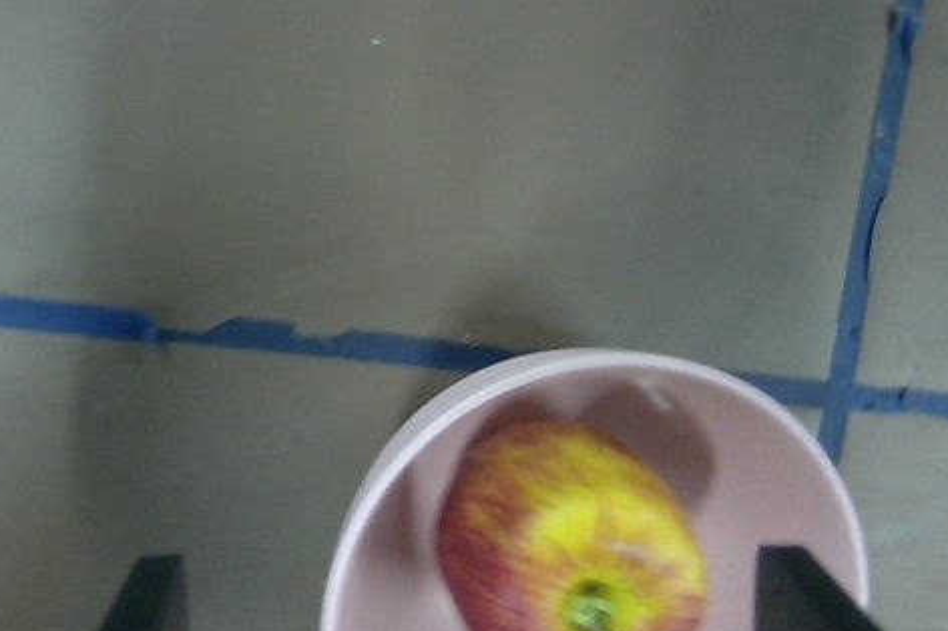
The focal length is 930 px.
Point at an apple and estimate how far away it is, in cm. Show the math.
Position in the image: (571, 555)
Opposite edges: (458, 610), (679, 506)
Size in pixels = sqrt((679 - 458)^2 + (610 - 506)^2) = 244 px
True size: about 6.6 cm
Depth = focal length * true size / size in pixels = 930 * 6.6 / 244 = 25.2 cm
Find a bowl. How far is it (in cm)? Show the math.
Position in the image: (754, 481)
Opposite edges: (340, 535), (860, 535)
Size in pixels = 860 - 340 = 520 px
True size: about 14.2 cm
Depth = focal length * true size / size in pixels = 930 * 14.2 / 520 = 25.4 cm
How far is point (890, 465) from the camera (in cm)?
32.8
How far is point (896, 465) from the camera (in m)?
0.328
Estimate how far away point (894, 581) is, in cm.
33.4
